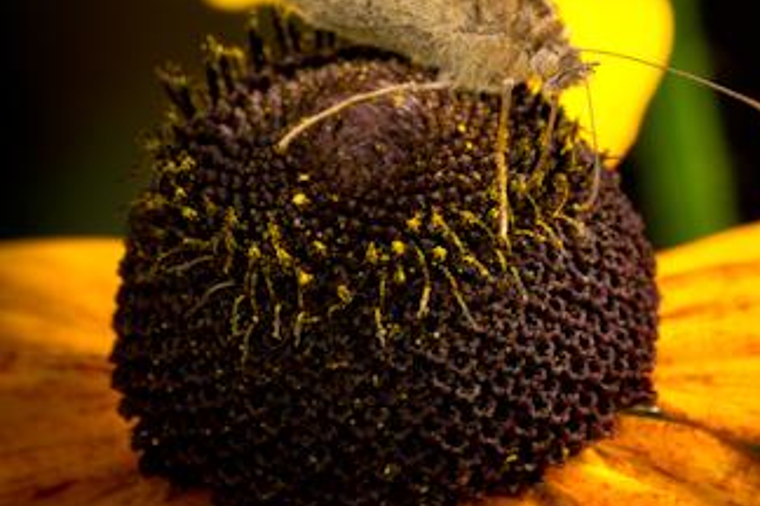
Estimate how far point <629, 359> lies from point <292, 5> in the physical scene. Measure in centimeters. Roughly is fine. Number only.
2
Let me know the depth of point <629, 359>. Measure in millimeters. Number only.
146
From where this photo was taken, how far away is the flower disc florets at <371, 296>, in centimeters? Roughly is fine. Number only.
14
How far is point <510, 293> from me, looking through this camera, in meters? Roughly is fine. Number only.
0.14
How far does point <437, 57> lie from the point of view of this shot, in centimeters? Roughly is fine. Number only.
15
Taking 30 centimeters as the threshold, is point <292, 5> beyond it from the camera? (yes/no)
no
